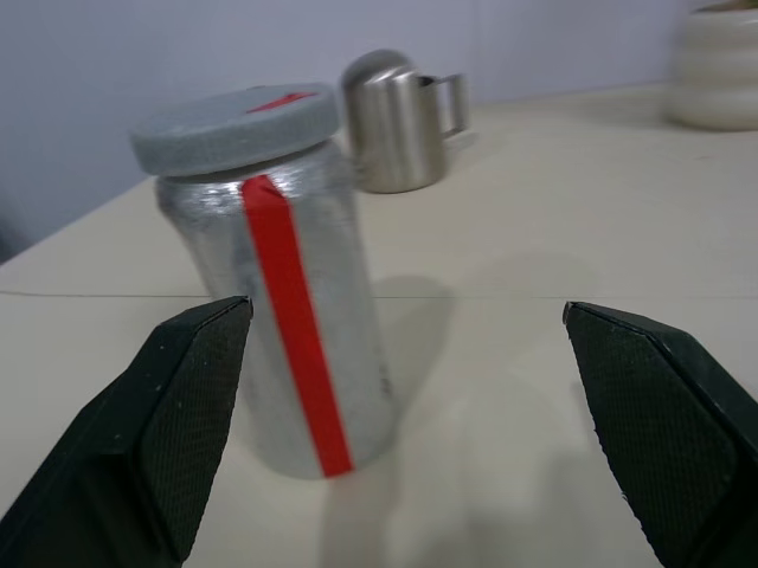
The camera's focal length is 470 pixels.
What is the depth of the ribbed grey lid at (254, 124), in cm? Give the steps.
Actual span ≈ 5.5 cm
Edges: (135, 154), (335, 104)
Apparent span = √((335 − 135)² + (154 − 104)²) = 206 px
Distance = focal length × actual span / apparent span = 470 × 5.5 / 206 = 12.5 cm
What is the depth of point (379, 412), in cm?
17.2
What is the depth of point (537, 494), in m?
0.143
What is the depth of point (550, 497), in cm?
14.1
